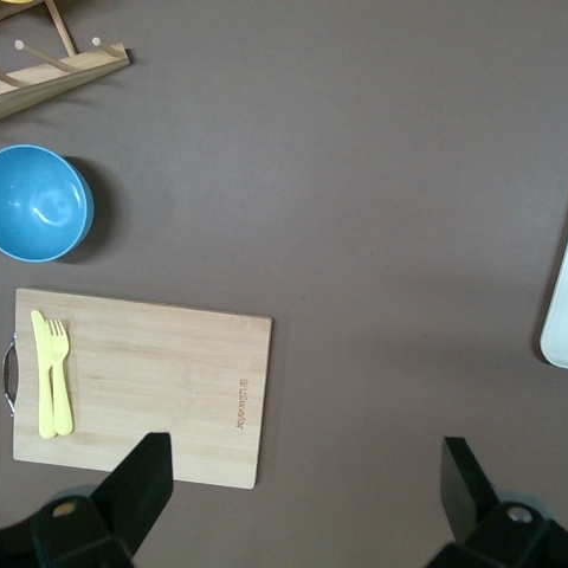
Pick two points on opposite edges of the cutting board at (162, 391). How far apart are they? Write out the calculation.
True span ≈ 32.3 cm
Edge pixels: (19, 374), (261, 403)
Span in the image = √((261 − 19)² + (403 − 374)²) = 244 px
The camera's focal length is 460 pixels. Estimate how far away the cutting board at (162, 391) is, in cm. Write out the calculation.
Distance = focal length × true span ÷ span in the image = 460 × 32.3 ÷ 244 = 60.9 cm
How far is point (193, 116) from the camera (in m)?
0.567
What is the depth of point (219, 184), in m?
0.579
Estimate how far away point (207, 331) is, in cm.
59.1
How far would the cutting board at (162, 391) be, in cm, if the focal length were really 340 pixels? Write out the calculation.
Distance = focal length × true span ÷ span in the image = 340 × 32.3 ÷ 244 = 45.0 cm
